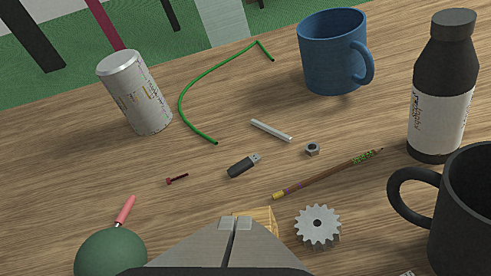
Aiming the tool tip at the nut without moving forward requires 0.079 m right and 0.017 m up.
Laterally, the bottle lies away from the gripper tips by 0.166 m right.
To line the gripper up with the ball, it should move 0.120 m left and 0.066 m down.
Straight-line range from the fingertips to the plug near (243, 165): 0.232 m.
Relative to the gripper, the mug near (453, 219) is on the right.
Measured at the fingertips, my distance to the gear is 0.159 m.
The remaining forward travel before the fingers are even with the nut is 0.236 m.
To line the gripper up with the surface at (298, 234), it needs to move 0.050 m right.
